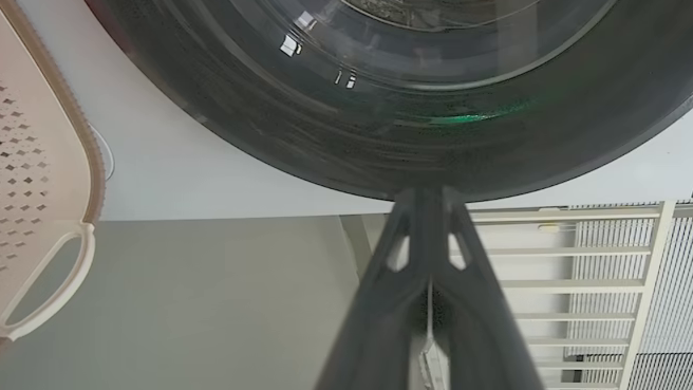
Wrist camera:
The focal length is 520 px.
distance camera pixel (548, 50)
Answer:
It's 35.0 centimeters away.
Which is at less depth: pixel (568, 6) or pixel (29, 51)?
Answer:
Pixel (568, 6).
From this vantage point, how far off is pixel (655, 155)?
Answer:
About 40.1 centimeters.
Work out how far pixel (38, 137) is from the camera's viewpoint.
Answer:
44.4 centimeters.
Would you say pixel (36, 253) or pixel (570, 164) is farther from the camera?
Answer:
That would be pixel (36, 253).
